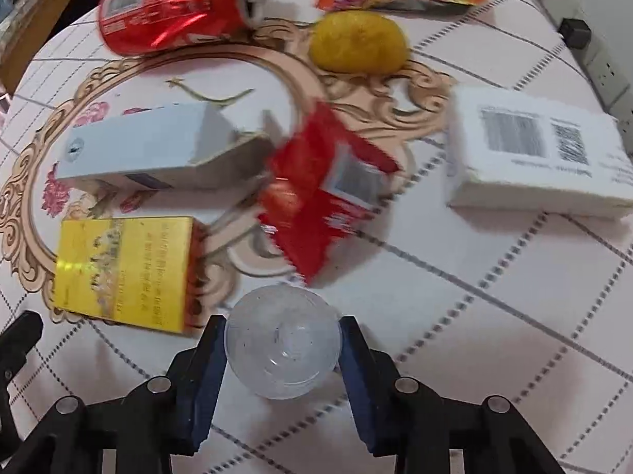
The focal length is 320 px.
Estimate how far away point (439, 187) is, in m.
0.13
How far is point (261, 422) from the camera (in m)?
0.13
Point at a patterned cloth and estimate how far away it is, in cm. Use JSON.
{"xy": [529, 308], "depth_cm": 11.3}
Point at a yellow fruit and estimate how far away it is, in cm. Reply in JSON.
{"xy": [354, 40], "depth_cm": 13.6}
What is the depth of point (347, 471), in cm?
11.8
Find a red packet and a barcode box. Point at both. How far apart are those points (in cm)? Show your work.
Red packet: at (328, 185), depth ≈ 10.9 cm
Barcode box: at (517, 152), depth ≈ 9.5 cm
Difference across the image ≈ 7.7 cm
Depth difference = 10.9 - 9.5 = 1.4 cm
Straight-line distance = √(difference across the image² + depth difference²) = √(7.7² + 1.4²) = 7.8 cm
